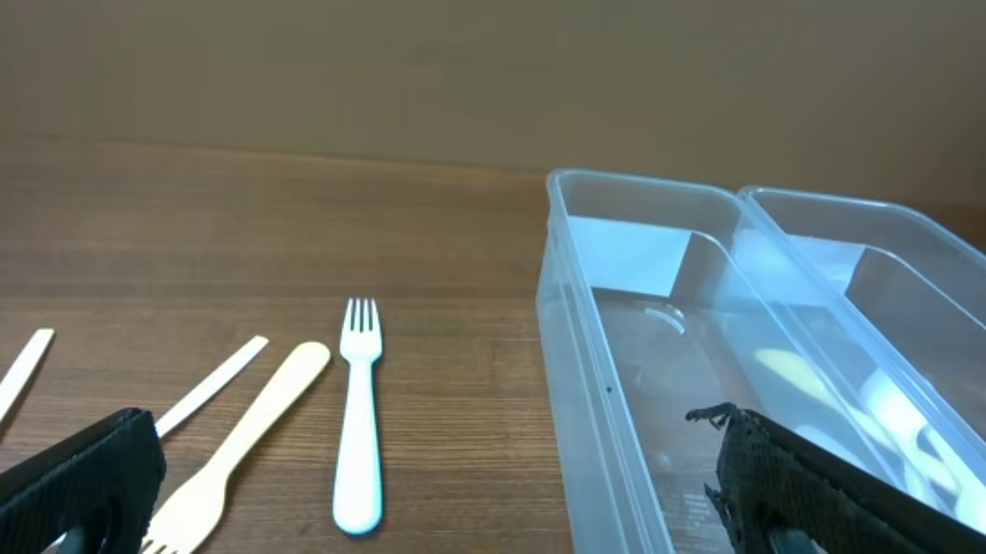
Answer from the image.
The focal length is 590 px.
| the white fork near (359, 455) depth value | 11.5 inches |
| lateral and vertical gripper move to the white fork near (359, 455) | left by 1.6 inches, down by 6.2 inches |
